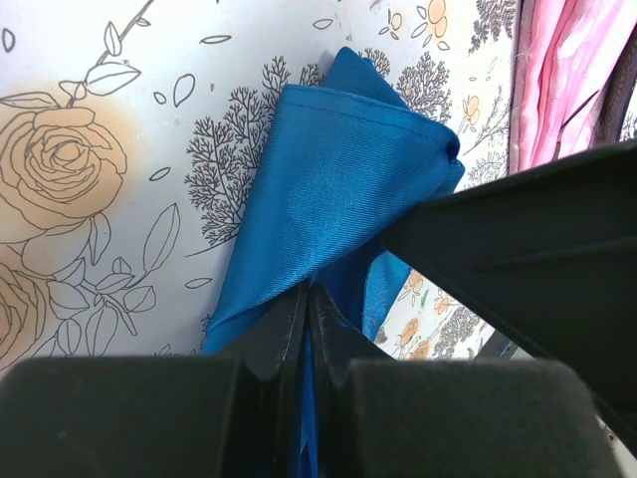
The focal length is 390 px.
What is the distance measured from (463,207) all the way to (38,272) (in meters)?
0.12

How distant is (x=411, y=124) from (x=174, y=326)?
9.6 cm

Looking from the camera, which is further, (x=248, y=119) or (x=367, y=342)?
(x=248, y=119)

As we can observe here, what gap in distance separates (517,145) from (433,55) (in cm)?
11.4

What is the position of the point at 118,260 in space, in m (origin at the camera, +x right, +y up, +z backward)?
(-0.051, -0.005, -0.103)

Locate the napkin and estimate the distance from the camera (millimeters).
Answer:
(328, 169), 114 millimeters

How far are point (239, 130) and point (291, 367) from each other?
0.233 feet

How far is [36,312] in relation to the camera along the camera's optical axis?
0.09 meters

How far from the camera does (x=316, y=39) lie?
0.386 feet

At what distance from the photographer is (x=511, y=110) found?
0.740 feet

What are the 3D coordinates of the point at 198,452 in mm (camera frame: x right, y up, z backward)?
(-8, -15, -28)

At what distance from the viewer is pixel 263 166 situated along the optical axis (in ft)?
0.39

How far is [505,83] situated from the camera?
0.684 feet

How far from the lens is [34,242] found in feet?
0.29

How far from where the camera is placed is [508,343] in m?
0.45

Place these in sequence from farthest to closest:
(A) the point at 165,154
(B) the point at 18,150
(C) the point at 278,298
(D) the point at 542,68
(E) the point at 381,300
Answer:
1. (D) the point at 542,68
2. (E) the point at 381,300
3. (C) the point at 278,298
4. (A) the point at 165,154
5. (B) the point at 18,150

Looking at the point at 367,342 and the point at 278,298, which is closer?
the point at 367,342

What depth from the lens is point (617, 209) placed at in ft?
0.32
